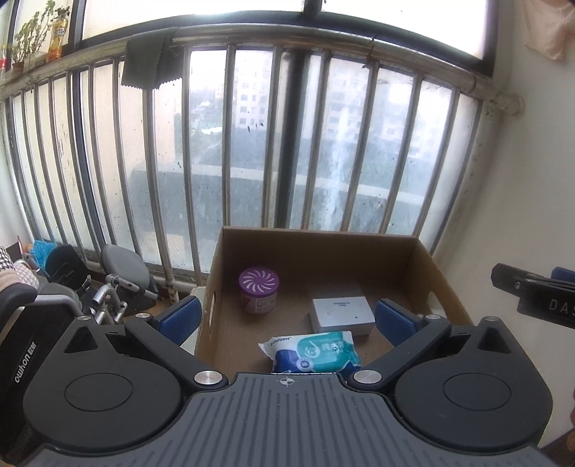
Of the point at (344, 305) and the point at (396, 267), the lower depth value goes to the point at (344, 305).
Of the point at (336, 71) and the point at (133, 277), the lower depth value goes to the point at (336, 71).
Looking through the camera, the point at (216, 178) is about 72.2 centimeters away.
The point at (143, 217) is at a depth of 80.4 centimeters.
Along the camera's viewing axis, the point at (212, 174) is 71.7 centimeters out.
